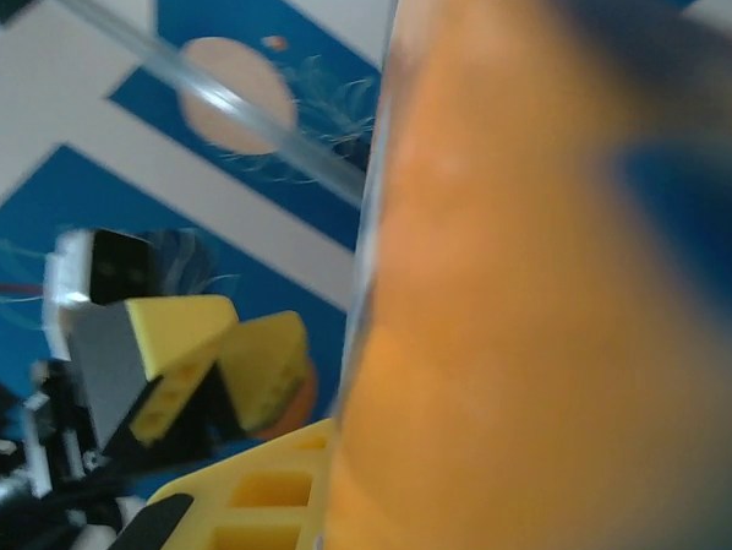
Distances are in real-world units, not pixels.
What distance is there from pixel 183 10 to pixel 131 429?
2.641ft

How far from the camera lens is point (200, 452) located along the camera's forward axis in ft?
0.74

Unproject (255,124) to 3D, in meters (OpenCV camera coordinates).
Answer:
(-0.210, -0.286, 0.906)

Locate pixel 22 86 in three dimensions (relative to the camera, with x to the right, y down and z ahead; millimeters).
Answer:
(-566, -311, 781)

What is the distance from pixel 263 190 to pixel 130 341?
742mm

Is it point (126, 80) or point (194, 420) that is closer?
point (194, 420)

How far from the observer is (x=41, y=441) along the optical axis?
195 mm

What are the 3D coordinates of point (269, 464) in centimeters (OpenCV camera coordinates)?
(-1.5, 2.9, 7.3)

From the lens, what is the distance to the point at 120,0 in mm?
812

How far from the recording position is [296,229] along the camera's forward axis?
0.90m

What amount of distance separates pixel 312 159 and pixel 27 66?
0.50 meters

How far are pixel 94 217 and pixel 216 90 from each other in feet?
1.04

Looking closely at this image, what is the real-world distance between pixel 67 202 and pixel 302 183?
0.40 m

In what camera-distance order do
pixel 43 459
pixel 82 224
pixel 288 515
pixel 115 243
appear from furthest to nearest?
pixel 82 224 → pixel 115 243 → pixel 43 459 → pixel 288 515

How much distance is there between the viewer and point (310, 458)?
2.95 inches

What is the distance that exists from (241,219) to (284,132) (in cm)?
19.4

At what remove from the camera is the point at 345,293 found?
90.0cm

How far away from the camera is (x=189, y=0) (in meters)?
0.76

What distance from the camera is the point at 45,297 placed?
0.71 meters

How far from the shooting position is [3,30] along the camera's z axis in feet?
2.60

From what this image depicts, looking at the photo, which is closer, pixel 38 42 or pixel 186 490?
pixel 186 490

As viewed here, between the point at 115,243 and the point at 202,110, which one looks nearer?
the point at 115,243

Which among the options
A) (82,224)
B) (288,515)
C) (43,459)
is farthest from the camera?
(82,224)
